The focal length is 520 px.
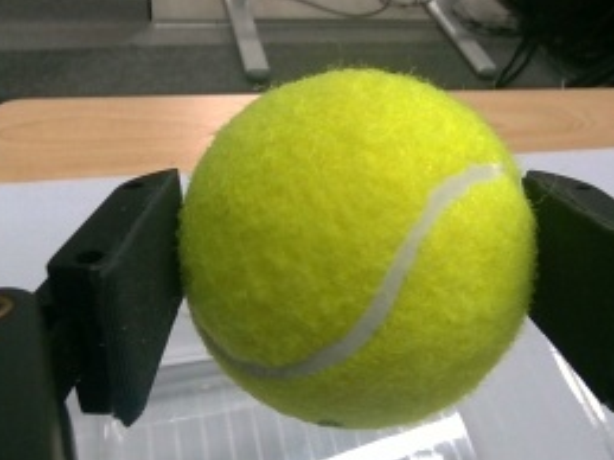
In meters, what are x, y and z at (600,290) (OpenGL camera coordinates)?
(0.049, -0.010, -0.084)

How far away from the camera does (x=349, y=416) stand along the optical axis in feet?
0.30

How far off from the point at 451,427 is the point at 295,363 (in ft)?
0.53

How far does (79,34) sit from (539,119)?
1.47 meters

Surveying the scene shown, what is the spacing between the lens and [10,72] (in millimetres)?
1367

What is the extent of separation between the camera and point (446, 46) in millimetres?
1881

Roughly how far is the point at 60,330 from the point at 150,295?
0.058 feet

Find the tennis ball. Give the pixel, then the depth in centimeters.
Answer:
(356, 245), 8.0 centimeters

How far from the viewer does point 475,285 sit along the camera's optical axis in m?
0.08

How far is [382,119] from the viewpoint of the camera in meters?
0.09

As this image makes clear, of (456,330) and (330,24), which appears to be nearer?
(456,330)

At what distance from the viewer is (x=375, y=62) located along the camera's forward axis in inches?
68.19

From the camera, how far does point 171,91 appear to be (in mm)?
1437

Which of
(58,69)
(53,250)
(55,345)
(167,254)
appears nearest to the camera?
(55,345)

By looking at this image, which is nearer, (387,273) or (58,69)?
(387,273)

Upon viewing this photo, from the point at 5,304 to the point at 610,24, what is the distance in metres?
1.90

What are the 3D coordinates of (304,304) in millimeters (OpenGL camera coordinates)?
(0, -12, -83)

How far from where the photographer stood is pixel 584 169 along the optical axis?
36.0 cm
